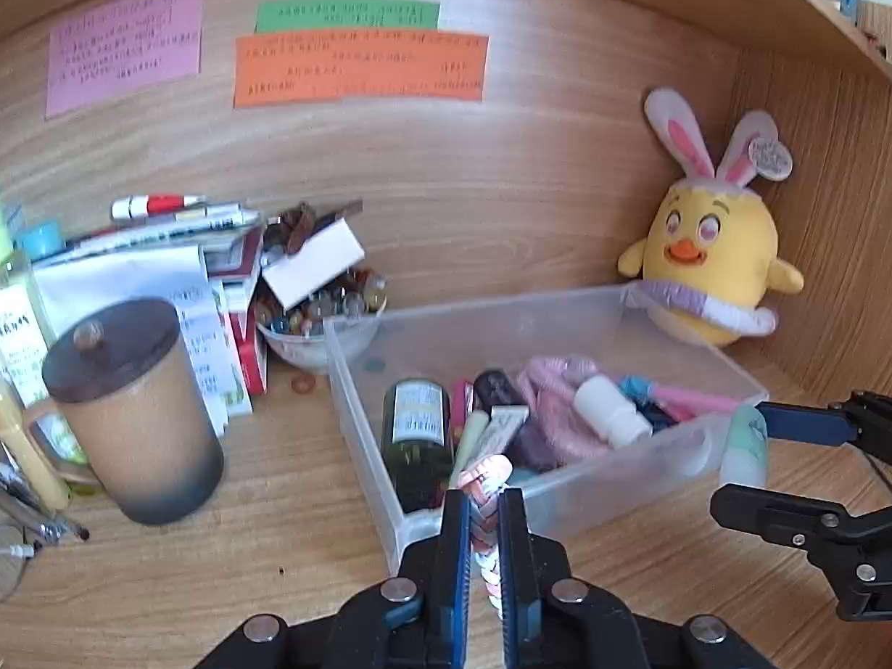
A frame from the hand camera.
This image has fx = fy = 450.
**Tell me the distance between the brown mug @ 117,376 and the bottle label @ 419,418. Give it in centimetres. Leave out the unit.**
16.3

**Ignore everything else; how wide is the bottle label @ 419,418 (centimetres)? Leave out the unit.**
2.8

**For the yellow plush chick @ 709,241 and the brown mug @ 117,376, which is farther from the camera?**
yellow plush chick

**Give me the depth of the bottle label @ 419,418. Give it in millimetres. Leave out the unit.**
242

